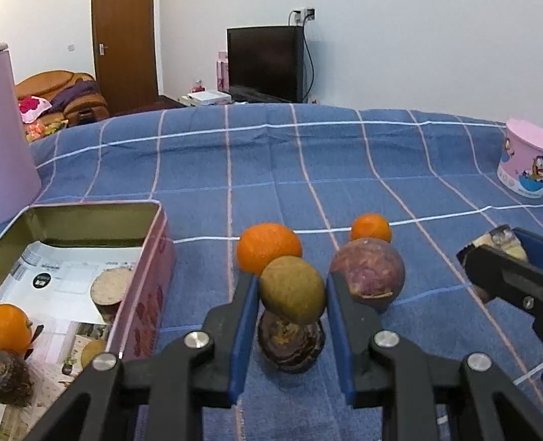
| nearest to cam (pixel column 124, row 74|pixel column 238, row 49) | pixel column 238, row 49 |
| depth to pixel column 185, row 61 | 299.7 cm |
| pixel column 497, row 327 z distance from camera | 16.5 cm |
| estimated 3D distance, pixel column 462, row 436 to pixel column 358, row 397 | 3.0 cm |
| more distant of pixel column 462, row 436 / pixel column 384, row 18 | pixel column 384, row 18 |
| depth to pixel column 358, row 397 | 6.6 cm |
